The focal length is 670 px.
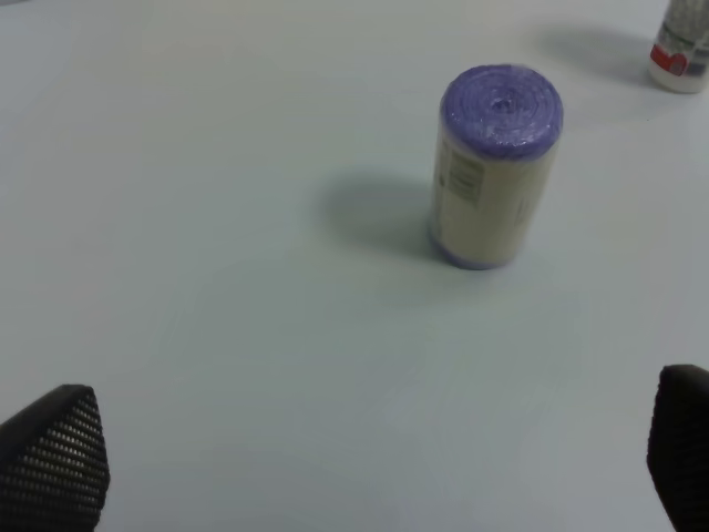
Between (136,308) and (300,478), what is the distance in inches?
5.94

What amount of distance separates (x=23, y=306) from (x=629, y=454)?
36.7 centimetres

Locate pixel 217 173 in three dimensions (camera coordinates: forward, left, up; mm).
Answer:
(482, 100, 67)

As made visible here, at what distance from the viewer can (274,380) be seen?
1.289 ft

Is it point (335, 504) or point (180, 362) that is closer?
point (335, 504)

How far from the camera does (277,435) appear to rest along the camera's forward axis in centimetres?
37.5

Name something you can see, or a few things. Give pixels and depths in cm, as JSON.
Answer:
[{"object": "purple lid", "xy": [501, 105], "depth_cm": 35.0}]

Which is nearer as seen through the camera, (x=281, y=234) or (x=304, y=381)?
(x=304, y=381)

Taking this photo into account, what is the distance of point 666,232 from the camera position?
0.441 metres

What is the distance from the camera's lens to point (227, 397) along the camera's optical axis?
0.388 meters

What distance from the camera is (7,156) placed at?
0.497 metres

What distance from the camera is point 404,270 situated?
0.431 m

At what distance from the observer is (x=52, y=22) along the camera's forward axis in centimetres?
58.3

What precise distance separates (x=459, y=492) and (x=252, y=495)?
0.108 m

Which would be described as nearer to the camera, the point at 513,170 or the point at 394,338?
the point at 513,170

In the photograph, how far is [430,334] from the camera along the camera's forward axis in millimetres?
406

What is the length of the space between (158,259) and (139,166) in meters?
0.086

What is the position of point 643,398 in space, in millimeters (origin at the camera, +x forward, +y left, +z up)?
(379, -159, -73)
